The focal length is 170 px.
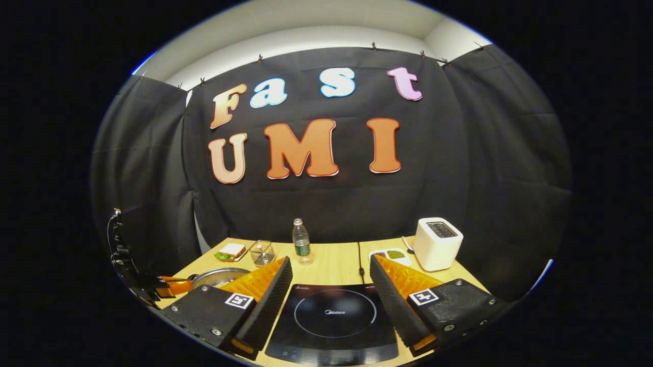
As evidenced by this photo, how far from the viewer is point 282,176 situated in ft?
2.60

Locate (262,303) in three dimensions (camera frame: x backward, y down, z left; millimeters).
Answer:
(-63, 73, 36)

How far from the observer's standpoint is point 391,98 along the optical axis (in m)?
0.70

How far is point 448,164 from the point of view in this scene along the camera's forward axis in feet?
2.35

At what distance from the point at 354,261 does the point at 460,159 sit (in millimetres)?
847

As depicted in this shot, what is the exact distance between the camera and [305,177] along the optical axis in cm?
79.2

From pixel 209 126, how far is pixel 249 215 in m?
0.67

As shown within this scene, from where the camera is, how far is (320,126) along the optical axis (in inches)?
29.43

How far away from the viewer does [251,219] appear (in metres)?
0.82

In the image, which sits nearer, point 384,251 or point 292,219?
point 384,251

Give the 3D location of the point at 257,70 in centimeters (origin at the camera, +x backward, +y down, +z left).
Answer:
(-69.0, -81.6, 43.3)

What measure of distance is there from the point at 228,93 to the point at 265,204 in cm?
81.7

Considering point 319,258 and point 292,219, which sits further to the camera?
point 292,219

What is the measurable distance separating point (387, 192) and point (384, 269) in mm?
717

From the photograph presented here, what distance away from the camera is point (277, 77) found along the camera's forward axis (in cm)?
70.1

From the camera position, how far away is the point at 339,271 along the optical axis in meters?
0.53

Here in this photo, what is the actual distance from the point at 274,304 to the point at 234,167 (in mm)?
870

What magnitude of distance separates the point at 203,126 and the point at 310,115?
691 millimetres

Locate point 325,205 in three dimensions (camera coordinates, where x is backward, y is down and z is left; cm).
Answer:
(-80.9, 10.4, 1.2)

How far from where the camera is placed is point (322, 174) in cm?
78.6
